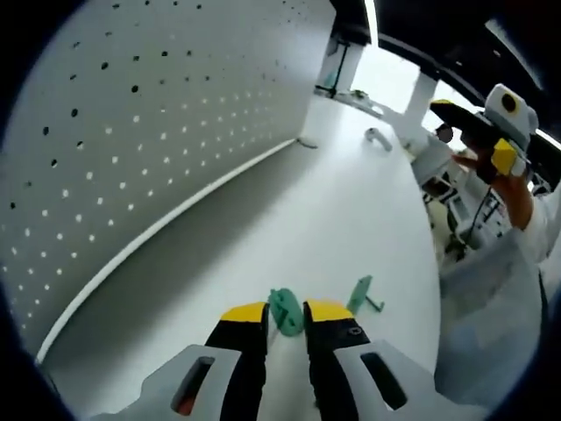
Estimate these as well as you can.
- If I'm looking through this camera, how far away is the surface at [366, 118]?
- 112.8 cm.
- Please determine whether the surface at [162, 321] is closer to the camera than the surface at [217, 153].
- Yes.
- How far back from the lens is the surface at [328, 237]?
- 22.9 cm.
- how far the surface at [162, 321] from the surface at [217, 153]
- 20.1 cm.
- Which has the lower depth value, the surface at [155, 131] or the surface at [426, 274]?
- The surface at [155, 131].
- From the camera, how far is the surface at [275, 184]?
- 28.5 cm.
